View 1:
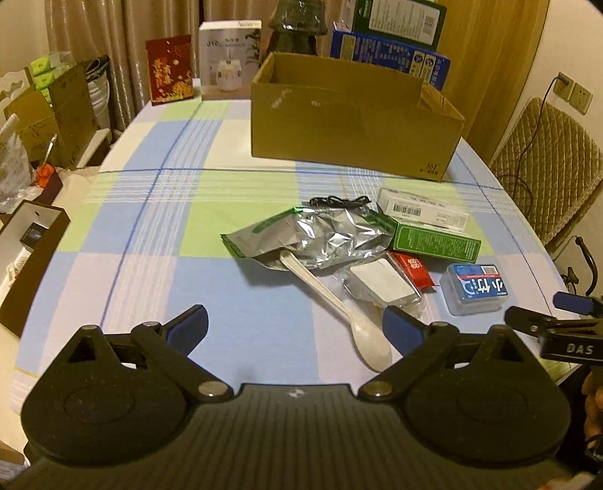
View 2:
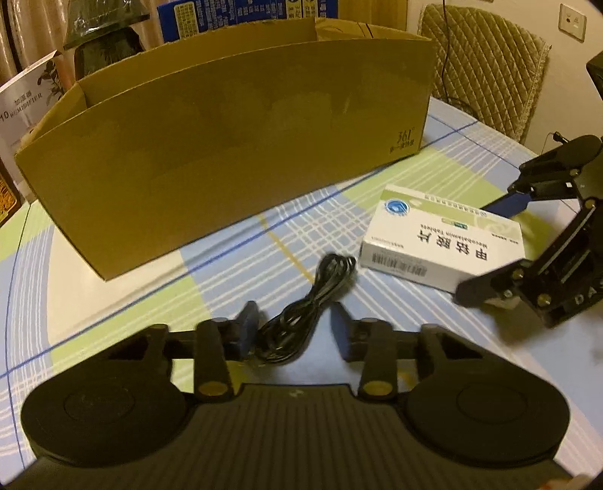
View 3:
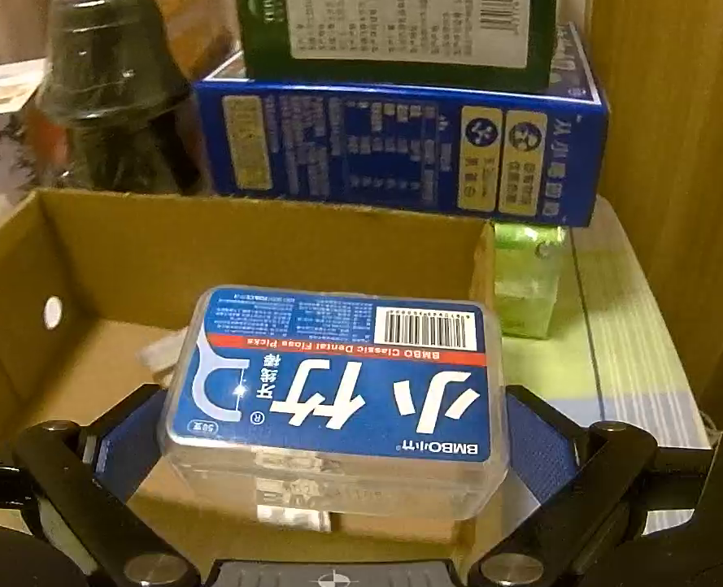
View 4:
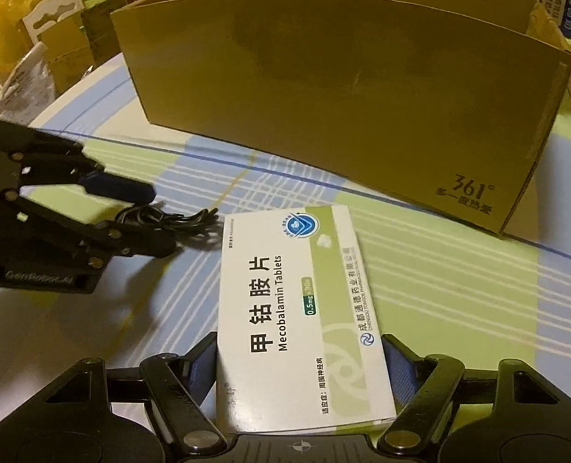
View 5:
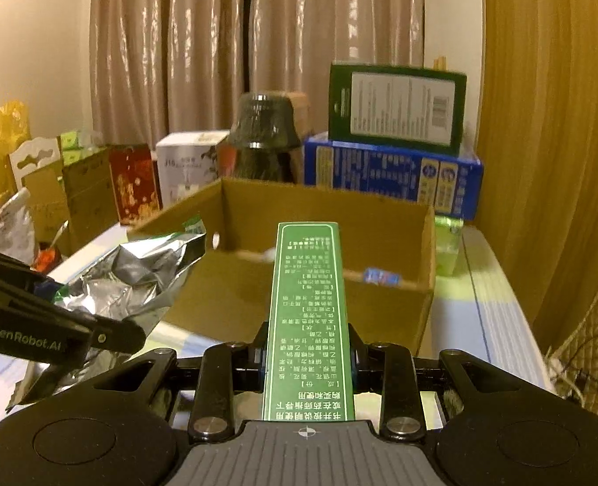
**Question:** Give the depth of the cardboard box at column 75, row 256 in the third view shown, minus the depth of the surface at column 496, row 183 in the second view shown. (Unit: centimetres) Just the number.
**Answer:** 19.5

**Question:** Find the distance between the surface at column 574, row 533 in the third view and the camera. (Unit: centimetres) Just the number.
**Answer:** 6.6

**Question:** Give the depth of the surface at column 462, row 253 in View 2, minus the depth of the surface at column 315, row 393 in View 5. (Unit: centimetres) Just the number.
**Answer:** 6.9

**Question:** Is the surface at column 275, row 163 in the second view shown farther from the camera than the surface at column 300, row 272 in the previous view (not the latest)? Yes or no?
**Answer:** yes

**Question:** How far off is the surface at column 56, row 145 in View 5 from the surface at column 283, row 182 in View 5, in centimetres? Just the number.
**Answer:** 141.4

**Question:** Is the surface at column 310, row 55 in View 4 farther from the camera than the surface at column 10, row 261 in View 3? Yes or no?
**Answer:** no

